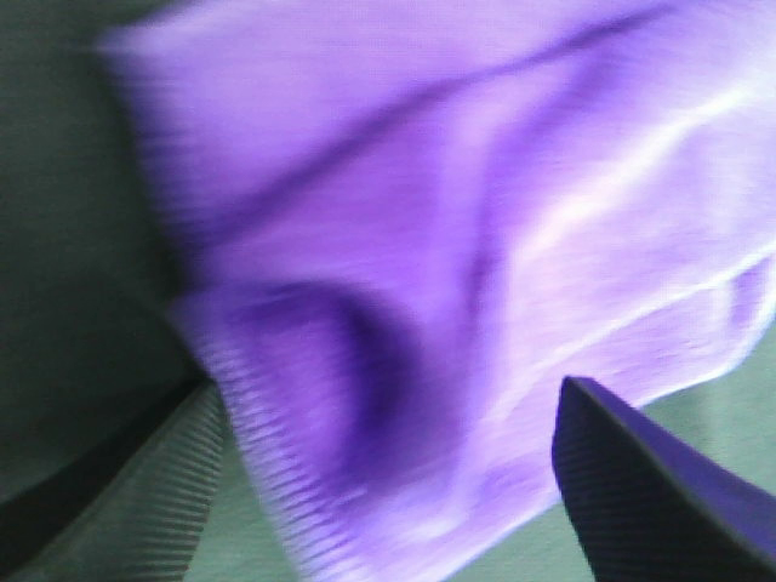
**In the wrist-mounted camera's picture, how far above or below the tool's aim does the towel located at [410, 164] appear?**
up 4.9 centimetres

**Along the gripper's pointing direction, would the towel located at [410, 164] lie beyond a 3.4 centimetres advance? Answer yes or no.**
no

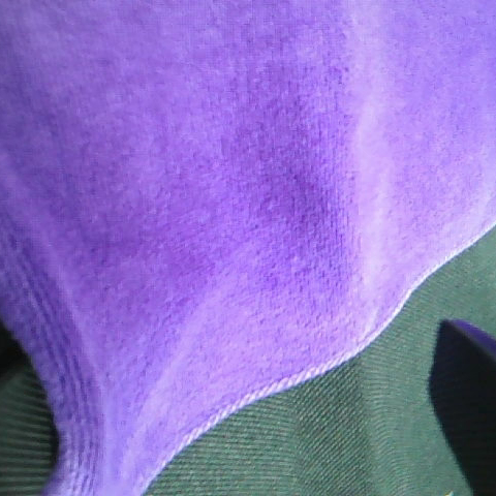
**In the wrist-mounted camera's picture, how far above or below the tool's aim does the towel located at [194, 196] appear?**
up 3.6 centimetres

